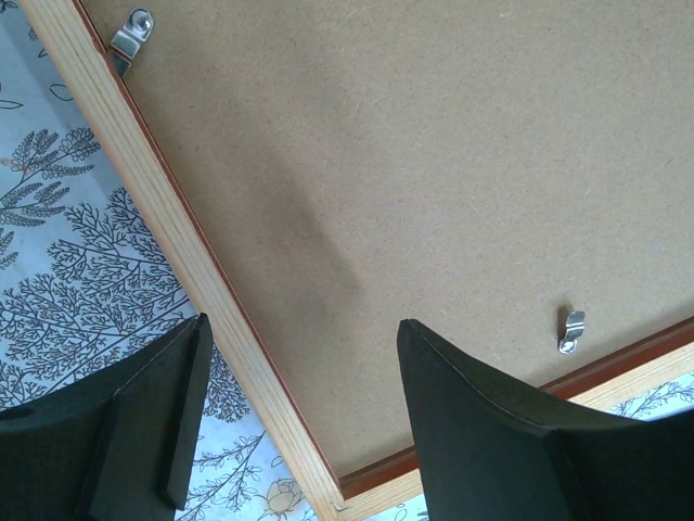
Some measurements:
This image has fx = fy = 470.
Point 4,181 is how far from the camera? It's roughly 15.5 centimetres from the lens.
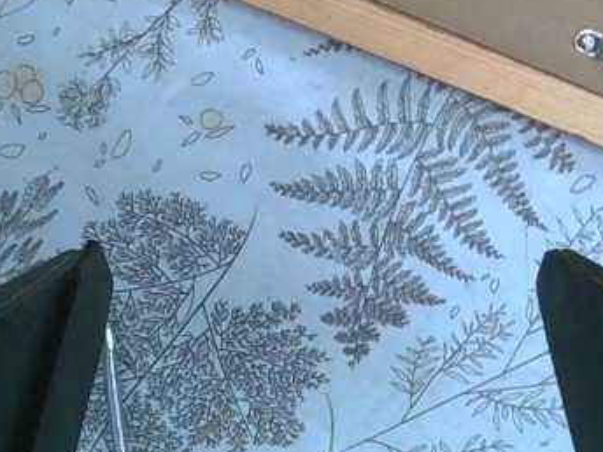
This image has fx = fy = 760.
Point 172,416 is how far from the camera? It's roughly 27.9 centimetres from the lens.
